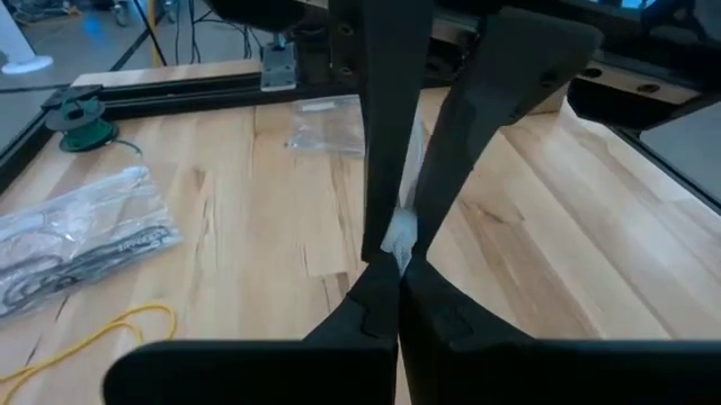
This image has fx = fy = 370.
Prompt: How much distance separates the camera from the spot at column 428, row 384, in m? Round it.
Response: 0.07 meters

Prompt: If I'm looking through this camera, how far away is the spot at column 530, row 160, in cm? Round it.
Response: 42 centimeters

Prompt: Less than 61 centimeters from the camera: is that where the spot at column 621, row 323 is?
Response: Yes

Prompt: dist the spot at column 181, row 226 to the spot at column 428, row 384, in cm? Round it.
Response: 34 centimeters

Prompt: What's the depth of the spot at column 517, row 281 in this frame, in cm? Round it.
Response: 30 centimeters

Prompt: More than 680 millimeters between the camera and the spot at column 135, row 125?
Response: No

